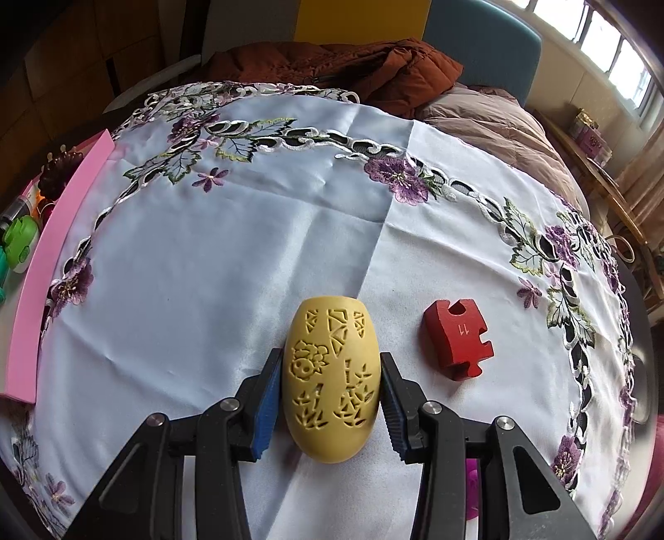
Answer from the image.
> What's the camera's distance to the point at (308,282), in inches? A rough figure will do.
I'd estimate 6 in.
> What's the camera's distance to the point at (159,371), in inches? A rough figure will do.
I'd estimate 4 in.
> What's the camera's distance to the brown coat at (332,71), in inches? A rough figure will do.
I'd estimate 15 in.
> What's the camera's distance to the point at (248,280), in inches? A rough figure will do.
I'd estimate 5 in.
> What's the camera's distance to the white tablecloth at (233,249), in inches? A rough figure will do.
I'd estimate 6 in.
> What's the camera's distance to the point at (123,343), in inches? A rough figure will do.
I'd estimate 4 in.
